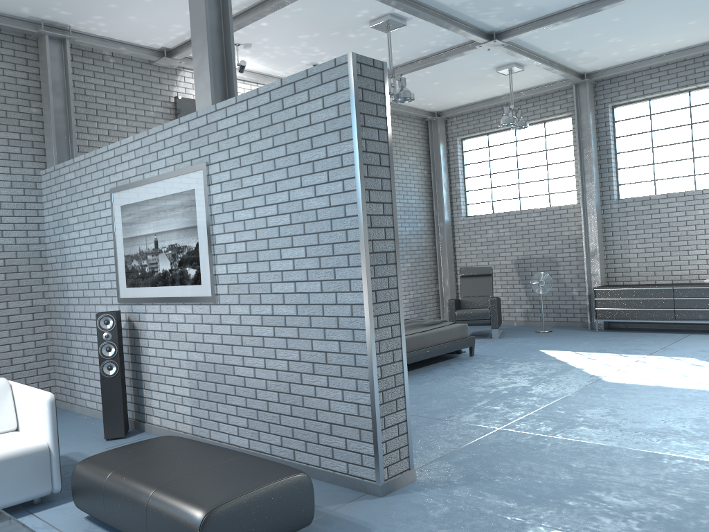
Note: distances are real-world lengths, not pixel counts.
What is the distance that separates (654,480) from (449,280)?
8.07m

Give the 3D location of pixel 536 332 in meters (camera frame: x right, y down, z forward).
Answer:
(2.89, 1.06, 9.73)

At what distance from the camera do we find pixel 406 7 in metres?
6.27

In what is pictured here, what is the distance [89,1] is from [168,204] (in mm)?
2611

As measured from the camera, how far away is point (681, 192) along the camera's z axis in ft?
29.9

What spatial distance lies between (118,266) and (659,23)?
691cm

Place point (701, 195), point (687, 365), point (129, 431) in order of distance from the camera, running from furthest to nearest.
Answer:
point (701, 195) > point (687, 365) > point (129, 431)

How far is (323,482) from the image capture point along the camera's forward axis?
3.74 metres

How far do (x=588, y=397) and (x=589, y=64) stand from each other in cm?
574

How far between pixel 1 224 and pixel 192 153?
114 inches

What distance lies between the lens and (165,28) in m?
6.71

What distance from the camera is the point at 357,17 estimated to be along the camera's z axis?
22.2ft

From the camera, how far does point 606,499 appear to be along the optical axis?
3.21m

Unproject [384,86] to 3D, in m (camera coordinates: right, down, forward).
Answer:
(0.18, -1.06, 3.63)

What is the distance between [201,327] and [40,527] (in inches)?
65.8

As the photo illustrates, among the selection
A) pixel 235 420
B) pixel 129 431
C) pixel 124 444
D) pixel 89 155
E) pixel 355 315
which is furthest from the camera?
pixel 89 155

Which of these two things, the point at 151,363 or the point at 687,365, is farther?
the point at 687,365

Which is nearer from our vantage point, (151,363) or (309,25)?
(151,363)

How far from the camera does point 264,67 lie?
8.24 metres

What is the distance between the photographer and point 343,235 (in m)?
3.55

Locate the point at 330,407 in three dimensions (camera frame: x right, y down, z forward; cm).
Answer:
(-14, 85, 370)

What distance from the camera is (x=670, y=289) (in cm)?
865

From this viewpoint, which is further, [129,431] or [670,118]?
[670,118]
